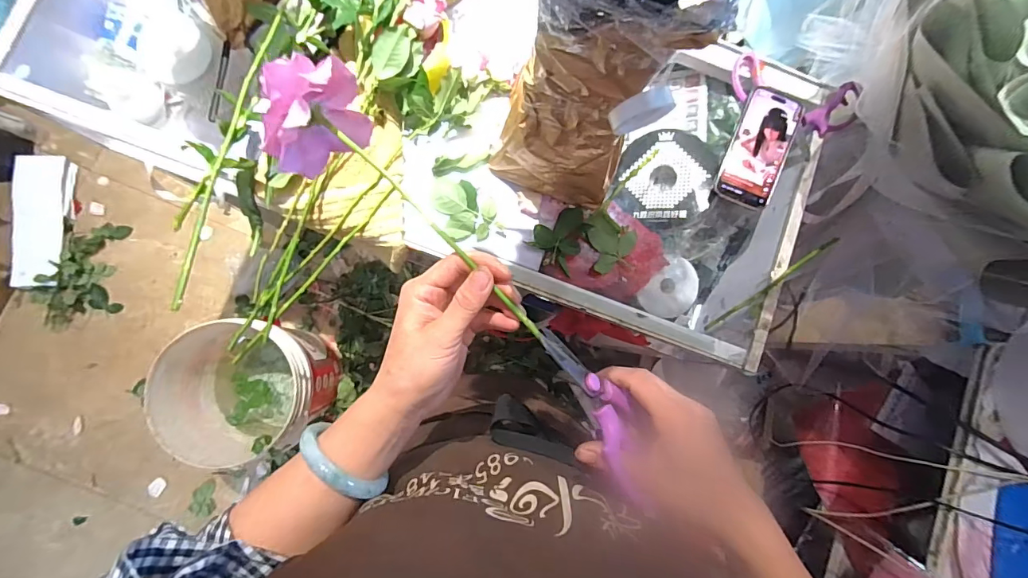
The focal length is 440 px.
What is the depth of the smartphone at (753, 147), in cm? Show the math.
Opposite edges: (780, 95), (737, 201)
Real size across the line of sight ≈ 14.8 cm
Apparent size = √((780 - 737)² + (201 - 95)²) = 114 px
Depth = focal length × real size / apparent size = 440 × 14.8 / 114 = 57.1 cm
